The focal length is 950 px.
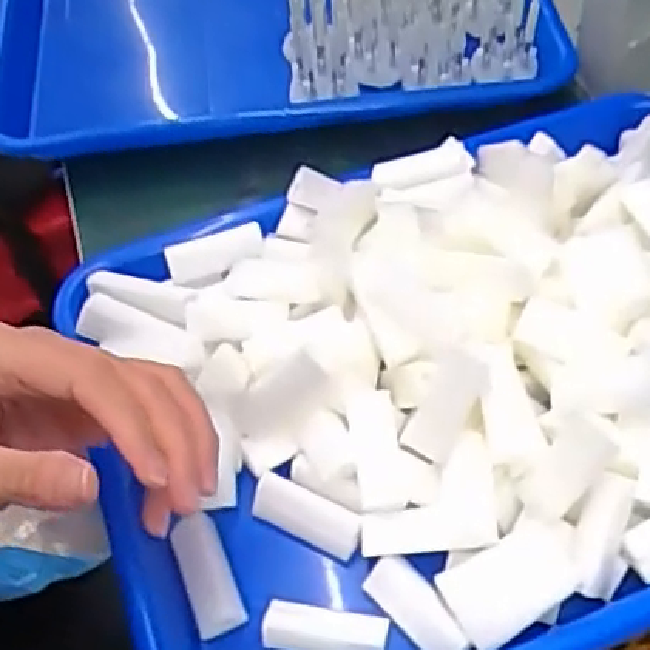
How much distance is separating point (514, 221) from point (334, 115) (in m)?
0.158

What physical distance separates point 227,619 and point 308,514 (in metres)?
0.050

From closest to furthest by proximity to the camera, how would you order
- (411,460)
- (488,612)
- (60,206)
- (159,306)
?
(488,612)
(411,460)
(159,306)
(60,206)

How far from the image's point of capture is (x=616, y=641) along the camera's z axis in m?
0.340

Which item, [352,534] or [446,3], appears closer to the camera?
[352,534]

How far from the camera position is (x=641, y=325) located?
1.229 ft

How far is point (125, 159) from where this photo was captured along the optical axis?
52.4cm

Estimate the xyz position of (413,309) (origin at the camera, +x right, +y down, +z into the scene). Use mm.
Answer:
(37, -7, 398)

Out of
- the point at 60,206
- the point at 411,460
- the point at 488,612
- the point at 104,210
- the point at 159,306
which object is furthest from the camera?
the point at 60,206

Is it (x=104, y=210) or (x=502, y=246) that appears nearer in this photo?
(x=502, y=246)

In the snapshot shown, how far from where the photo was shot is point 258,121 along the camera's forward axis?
51.7 cm

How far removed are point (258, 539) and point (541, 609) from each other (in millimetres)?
118

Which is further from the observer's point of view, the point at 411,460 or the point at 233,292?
the point at 233,292

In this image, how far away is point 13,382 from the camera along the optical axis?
0.319 metres

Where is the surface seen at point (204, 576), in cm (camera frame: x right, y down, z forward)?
(-4.7, 9.8, 37.7)

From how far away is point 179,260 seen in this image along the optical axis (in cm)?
45.0

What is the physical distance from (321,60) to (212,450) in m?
0.279

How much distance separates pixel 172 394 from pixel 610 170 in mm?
224

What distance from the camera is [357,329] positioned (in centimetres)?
40.1

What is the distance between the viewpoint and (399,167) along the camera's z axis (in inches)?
17.82

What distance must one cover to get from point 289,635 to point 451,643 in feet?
0.197

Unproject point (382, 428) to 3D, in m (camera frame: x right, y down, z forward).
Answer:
(0.023, 0.042, 0.386)

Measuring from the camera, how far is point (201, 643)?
1.218ft
